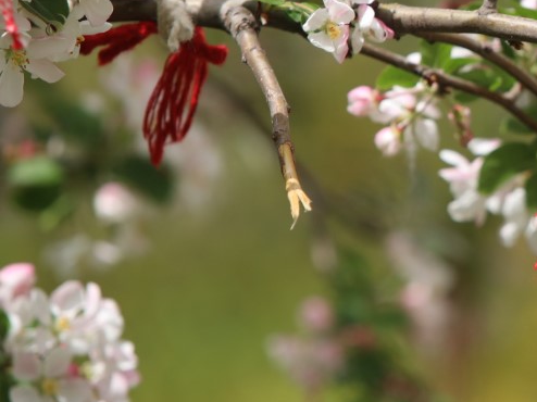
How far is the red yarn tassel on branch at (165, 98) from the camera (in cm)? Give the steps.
Endpoints: (81, 40), (160, 163)
True span ≈ 5.4 cm
Span in pixels = √((160 - 81)² + (163 - 40)²) = 146 px
Focal length ≈ 7480 px
Depth = focal length · true span / span in pixels = 7480 · 5.4 / 146 = 276.7 cm
